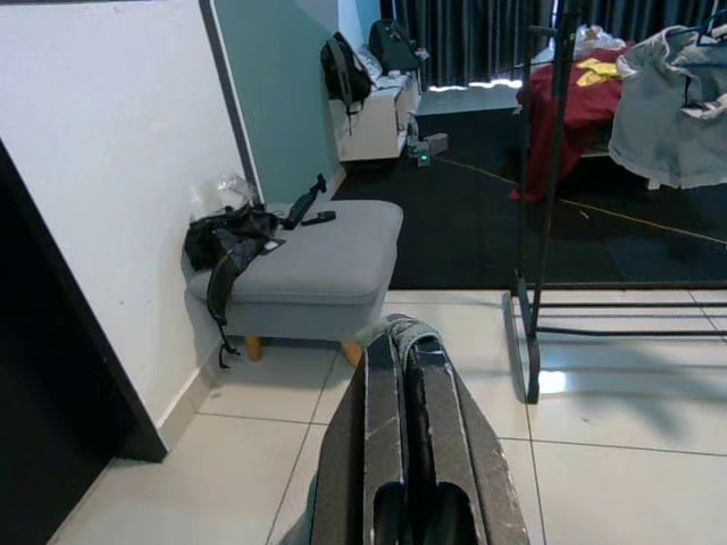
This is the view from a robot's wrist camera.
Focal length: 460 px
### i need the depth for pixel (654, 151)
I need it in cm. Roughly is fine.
It's about 99 cm away.

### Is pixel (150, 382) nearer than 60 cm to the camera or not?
no

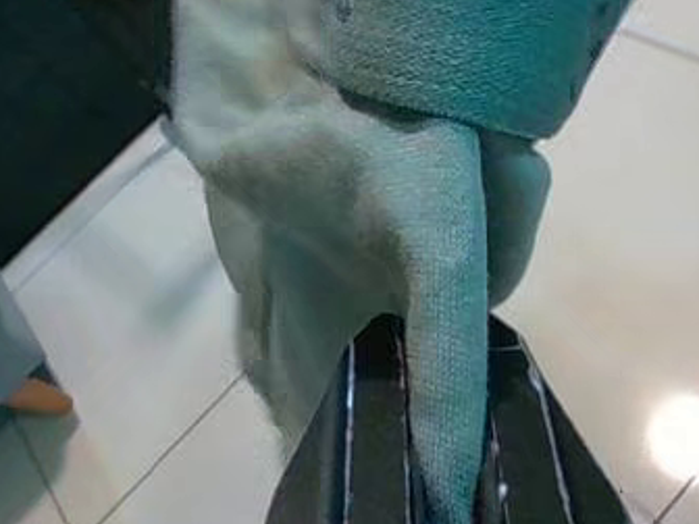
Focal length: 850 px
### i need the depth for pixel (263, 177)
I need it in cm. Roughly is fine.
It's about 12 cm away.

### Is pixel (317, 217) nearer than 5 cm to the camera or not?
no

